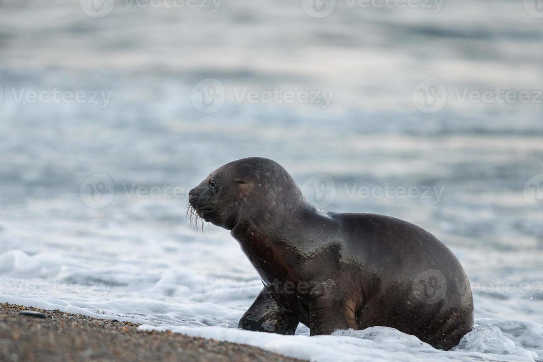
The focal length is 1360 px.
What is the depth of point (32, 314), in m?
9.937
